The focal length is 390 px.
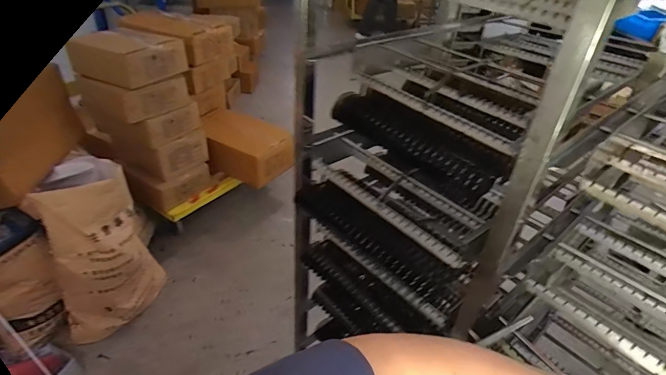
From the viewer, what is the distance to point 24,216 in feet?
4.22

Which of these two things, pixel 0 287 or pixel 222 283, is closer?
pixel 0 287

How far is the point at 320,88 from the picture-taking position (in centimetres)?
63.6

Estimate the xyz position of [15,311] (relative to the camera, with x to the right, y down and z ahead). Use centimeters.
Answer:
(-107.6, 42.0, 132.9)

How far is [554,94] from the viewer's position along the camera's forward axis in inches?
13.46

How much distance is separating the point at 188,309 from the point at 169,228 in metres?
0.42

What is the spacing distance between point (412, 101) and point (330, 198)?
0.778 ft

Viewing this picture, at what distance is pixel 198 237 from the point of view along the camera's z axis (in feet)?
6.24

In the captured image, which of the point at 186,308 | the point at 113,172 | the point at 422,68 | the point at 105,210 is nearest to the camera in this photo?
the point at 422,68

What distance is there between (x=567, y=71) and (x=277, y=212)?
188.9cm

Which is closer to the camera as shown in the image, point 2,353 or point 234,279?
point 2,353

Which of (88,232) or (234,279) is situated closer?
(88,232)

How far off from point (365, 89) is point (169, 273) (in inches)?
61.24

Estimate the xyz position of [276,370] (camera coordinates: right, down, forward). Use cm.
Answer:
(-4.0, 13.1, 27.9)

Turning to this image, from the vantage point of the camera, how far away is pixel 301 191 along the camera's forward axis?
716mm

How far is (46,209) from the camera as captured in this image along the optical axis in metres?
1.18

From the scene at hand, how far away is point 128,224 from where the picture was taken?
54.06 inches

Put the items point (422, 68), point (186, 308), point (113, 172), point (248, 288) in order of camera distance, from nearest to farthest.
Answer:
1. point (422, 68)
2. point (113, 172)
3. point (186, 308)
4. point (248, 288)

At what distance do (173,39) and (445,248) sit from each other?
1.51 m

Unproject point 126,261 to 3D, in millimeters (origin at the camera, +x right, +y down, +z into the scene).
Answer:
(-725, 258, 1375)

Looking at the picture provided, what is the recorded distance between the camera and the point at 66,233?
4.077ft

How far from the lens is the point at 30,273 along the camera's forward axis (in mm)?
1330

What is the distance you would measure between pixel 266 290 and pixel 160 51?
3.670ft
